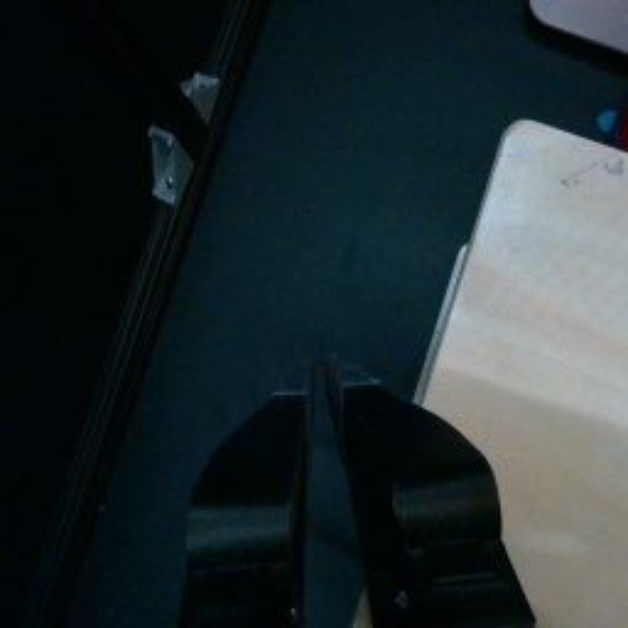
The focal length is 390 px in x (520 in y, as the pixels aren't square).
Measured point to point, point (x=511, y=91) and the board near (x=526, y=320) are 164 mm apart.
The distance from the camera to point (x=153, y=133) comes out to 243 mm.
The distance from the camera to the board near (x=526, y=320) is 127 mm.
From the viewpoint, point (x=482, y=109) is farther than point (x=217, y=477) by approximately 164 mm.
The camera is separated from point (x=118, y=302) by 254 mm.
